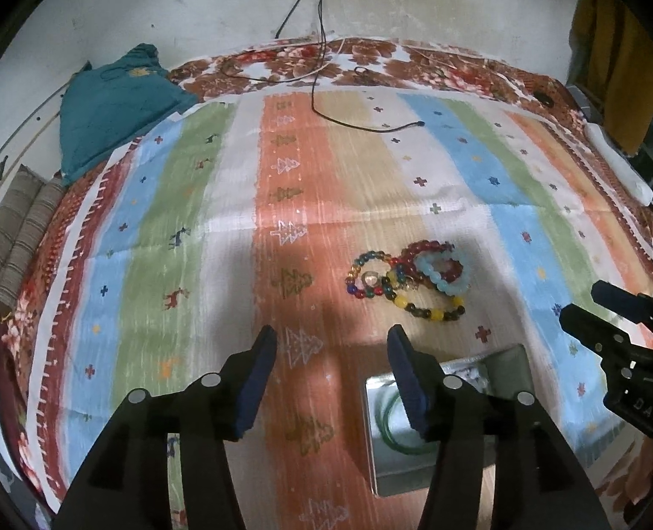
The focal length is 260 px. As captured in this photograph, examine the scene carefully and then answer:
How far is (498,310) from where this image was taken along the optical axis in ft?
0.813

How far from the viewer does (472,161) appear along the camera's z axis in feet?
1.259

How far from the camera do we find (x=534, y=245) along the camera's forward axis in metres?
0.293

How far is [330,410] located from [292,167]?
0.320 meters

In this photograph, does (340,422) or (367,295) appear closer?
(340,422)

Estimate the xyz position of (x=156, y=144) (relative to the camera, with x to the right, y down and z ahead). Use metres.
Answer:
(-0.354, -0.250, 0.418)

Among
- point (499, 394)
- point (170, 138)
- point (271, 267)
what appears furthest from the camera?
point (170, 138)

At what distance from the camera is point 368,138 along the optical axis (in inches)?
16.02

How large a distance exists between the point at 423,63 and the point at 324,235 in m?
0.750

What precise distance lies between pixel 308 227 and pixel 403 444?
25.3cm

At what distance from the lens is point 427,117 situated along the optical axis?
0.459 metres

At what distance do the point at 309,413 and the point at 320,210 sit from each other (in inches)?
9.03

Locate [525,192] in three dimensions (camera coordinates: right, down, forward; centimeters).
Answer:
(34.5, -12.8, 34.9)

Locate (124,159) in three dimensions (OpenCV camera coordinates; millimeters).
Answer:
(-434, -227, 405)

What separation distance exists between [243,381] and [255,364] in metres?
0.012

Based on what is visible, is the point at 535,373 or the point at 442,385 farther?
the point at 535,373

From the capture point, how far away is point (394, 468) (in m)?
0.172

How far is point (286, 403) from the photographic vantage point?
201 mm

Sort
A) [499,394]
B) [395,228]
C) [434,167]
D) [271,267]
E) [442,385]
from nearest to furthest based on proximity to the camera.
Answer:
[442,385] → [499,394] → [271,267] → [395,228] → [434,167]

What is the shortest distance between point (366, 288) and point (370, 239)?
0.064m

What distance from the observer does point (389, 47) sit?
0.623 m

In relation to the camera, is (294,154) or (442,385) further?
(294,154)

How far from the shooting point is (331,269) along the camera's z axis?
279 mm
